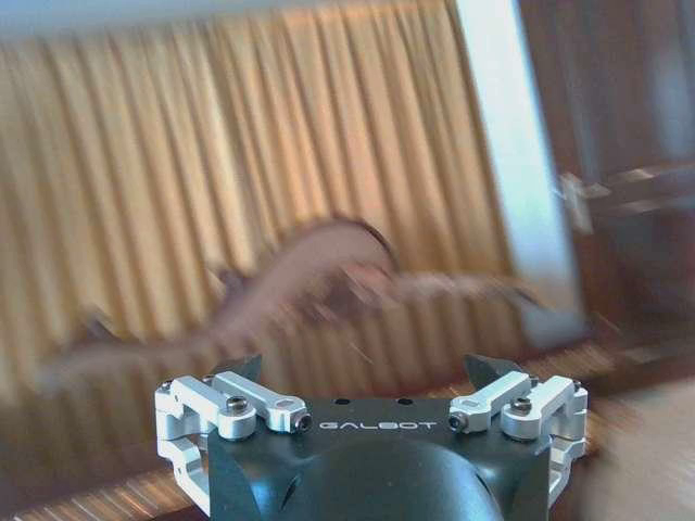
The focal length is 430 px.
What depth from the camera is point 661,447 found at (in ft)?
4.83

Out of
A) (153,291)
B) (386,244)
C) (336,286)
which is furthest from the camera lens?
(153,291)

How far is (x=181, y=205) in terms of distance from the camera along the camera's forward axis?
2.39 m

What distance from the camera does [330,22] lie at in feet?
8.45

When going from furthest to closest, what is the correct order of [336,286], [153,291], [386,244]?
1. [153,291]
2. [386,244]
3. [336,286]

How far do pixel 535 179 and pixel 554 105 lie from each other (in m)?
0.35

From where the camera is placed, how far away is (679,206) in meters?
1.81

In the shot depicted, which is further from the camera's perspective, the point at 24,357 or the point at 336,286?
the point at 24,357

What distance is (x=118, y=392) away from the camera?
5.311ft

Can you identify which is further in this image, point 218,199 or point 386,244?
point 218,199

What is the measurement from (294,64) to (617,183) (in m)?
1.84

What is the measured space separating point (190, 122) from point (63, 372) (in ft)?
4.72

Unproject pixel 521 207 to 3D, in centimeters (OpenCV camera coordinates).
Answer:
(91.0, -28.6, 215.6)

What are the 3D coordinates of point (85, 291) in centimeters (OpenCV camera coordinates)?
(-140.8, 15.0, 231.2)

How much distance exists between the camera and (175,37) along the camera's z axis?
2374 mm

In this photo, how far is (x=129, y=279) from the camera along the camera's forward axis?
7.716 ft

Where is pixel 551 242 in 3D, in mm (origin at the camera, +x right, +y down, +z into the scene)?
(984, -101, 2001)

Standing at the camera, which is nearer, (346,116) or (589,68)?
(589,68)

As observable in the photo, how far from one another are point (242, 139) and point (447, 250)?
140.0 cm

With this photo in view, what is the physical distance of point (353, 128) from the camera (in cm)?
260.1

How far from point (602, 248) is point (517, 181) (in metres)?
0.53

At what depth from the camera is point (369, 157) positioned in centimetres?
261.9

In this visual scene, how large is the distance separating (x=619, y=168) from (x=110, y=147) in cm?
252.4
